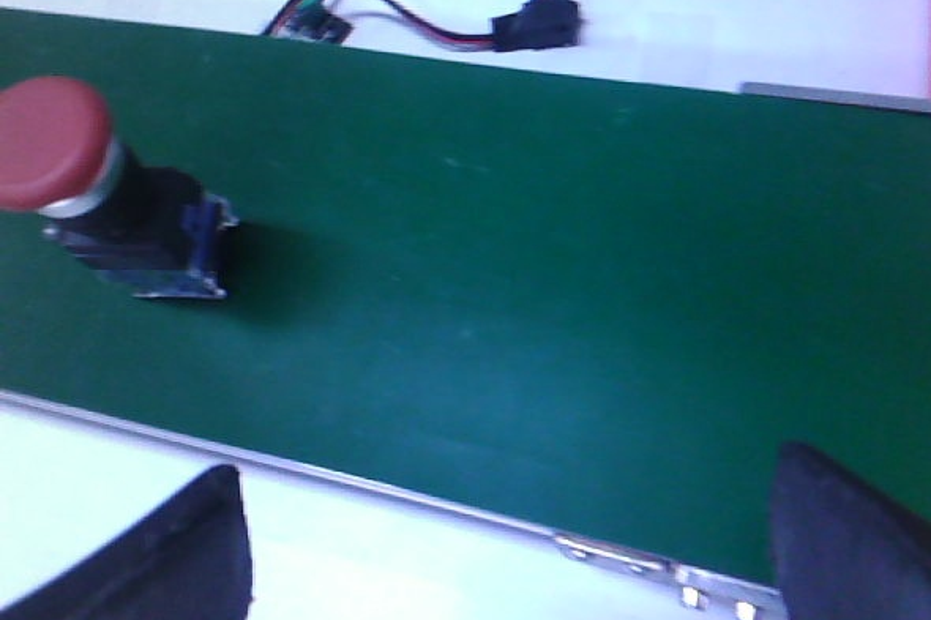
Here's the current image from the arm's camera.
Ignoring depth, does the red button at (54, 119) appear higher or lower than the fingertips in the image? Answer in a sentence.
In the image, the red button at (54, 119) appears higher than the fingertips.
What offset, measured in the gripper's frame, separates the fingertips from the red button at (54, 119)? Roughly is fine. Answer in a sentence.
Move the gripper 11 cm to the left, 5 cm up and 10 cm forward.
